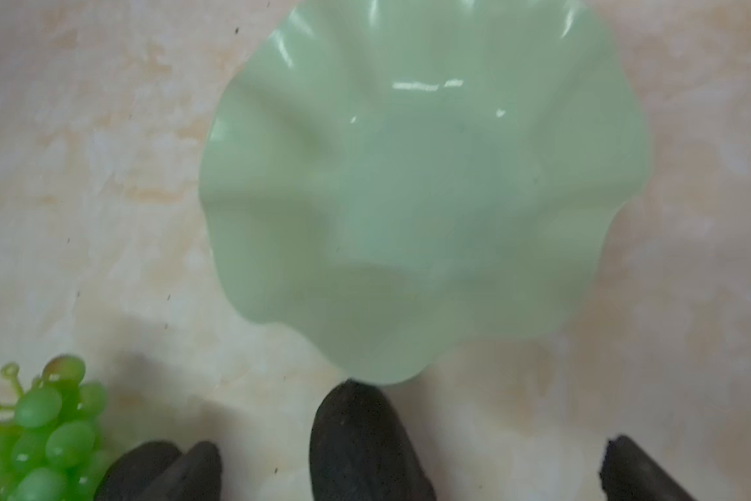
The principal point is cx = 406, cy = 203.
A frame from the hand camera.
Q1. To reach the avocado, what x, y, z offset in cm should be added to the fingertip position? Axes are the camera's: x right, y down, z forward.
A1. (-1.2, 5.8, 8.3)

